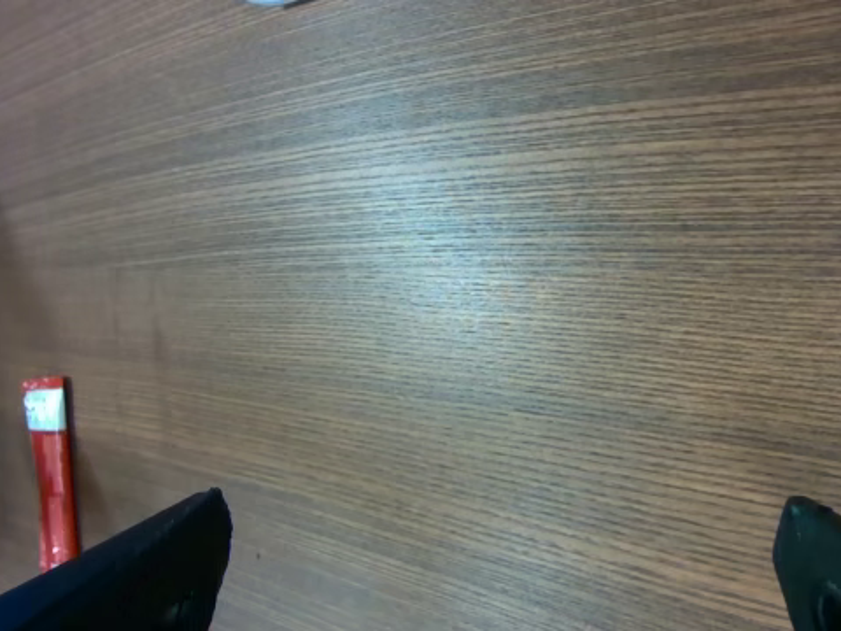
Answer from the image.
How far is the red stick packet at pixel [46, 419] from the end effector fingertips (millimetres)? Distance is 361 millimetres.
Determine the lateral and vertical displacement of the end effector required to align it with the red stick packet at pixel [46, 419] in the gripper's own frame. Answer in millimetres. The gripper should go 272 millimetres left and 124 millimetres down.
